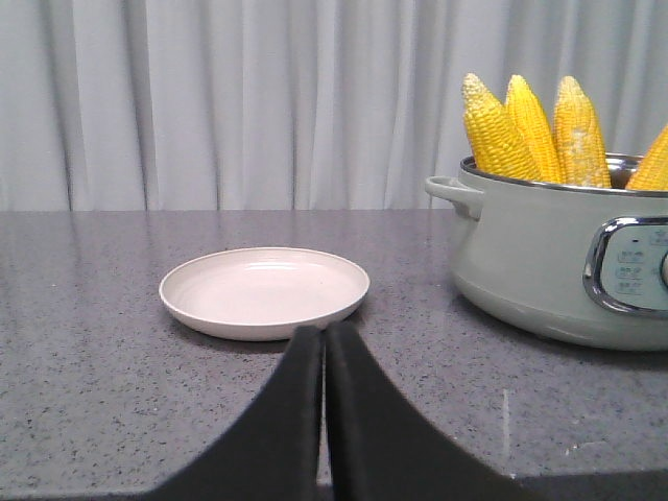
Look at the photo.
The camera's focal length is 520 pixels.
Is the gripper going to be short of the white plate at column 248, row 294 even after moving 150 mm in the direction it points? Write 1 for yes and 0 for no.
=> 1
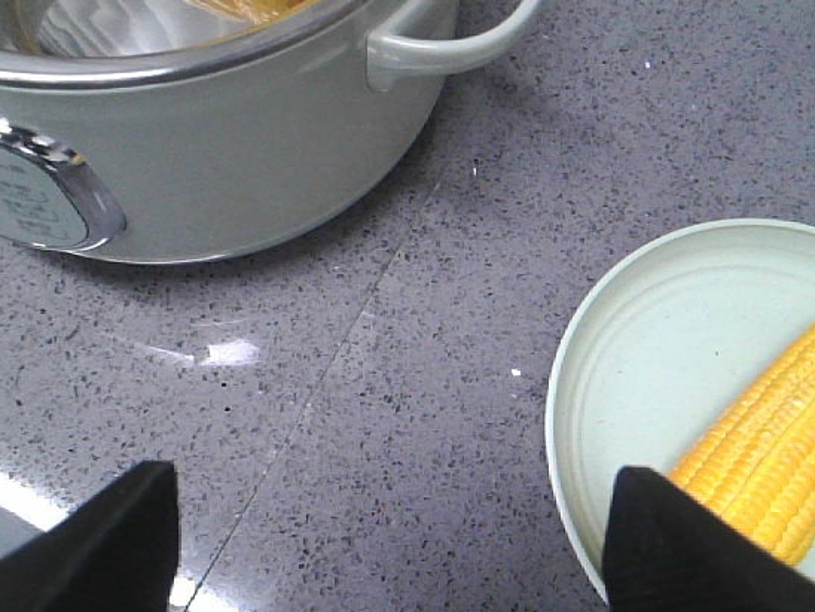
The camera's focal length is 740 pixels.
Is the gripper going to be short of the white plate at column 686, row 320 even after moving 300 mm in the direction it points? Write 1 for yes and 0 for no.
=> 0
